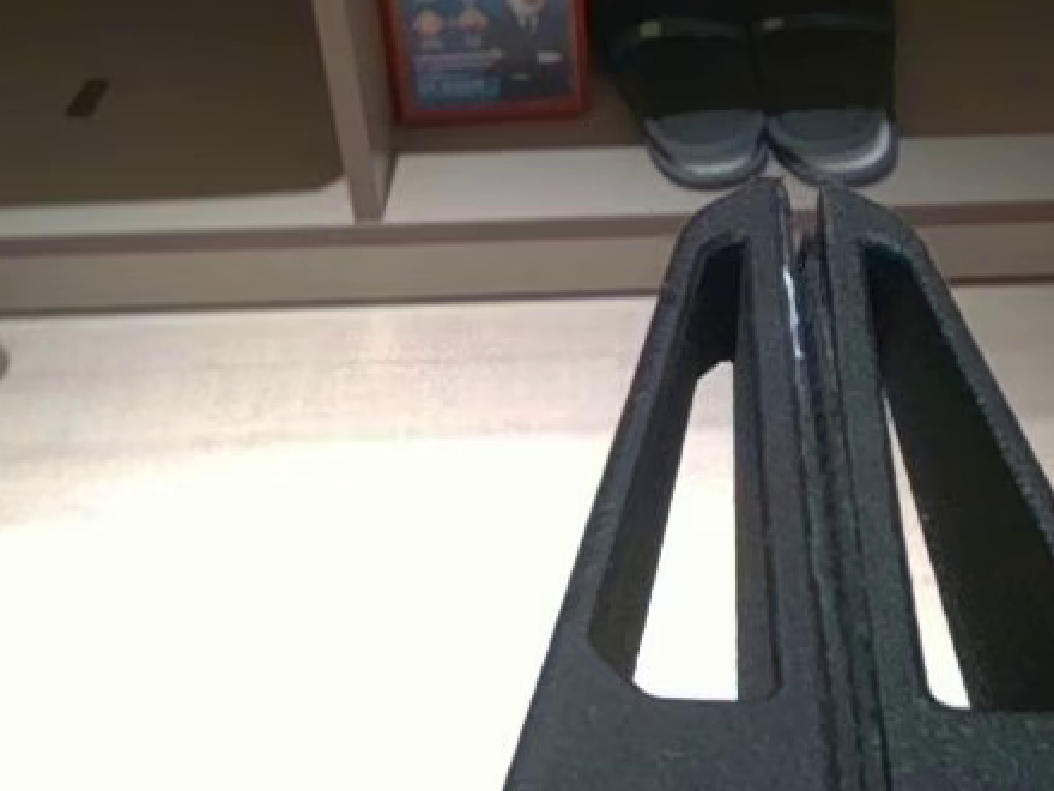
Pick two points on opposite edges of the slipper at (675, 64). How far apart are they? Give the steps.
Physical size ≈ 9.9 cm
Opposite edges: (612, 74), (750, 54)
Size in the image = sqrt((750 - 612)^2 + (74 - 54)^2) = 139 px
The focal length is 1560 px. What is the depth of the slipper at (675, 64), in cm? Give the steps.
Distance from the camera = focal length * physical size / size in the image = 1560 * 9.9 / 139 = 111.1 cm
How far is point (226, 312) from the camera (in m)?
1.079
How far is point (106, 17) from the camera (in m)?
1.218
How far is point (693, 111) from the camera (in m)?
1.072
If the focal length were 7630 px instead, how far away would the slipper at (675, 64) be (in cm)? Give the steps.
Distance from the camera = focal length * physical size / size in the image = 7630 * 9.9 / 139 = 543.4 cm
